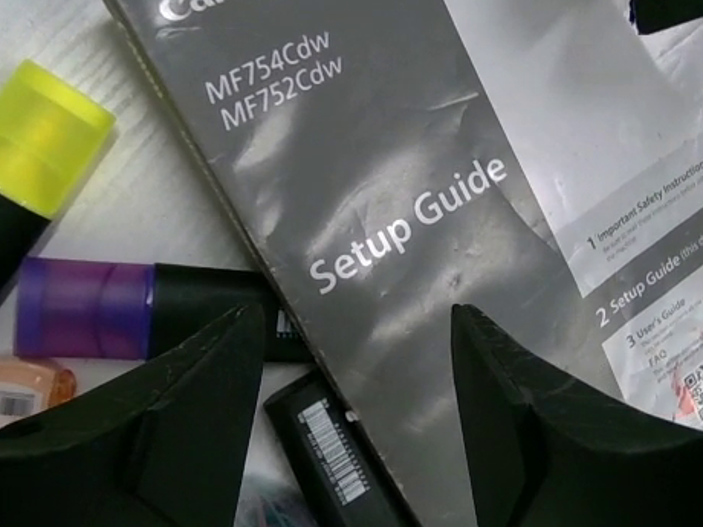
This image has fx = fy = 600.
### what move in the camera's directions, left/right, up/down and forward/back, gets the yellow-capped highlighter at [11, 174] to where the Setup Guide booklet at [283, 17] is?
Right: 66 mm, then up: 43 mm, then forward: 12 mm

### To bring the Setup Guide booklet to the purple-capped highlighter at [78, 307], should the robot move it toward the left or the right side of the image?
Left

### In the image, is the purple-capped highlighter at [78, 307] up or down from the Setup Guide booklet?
Down

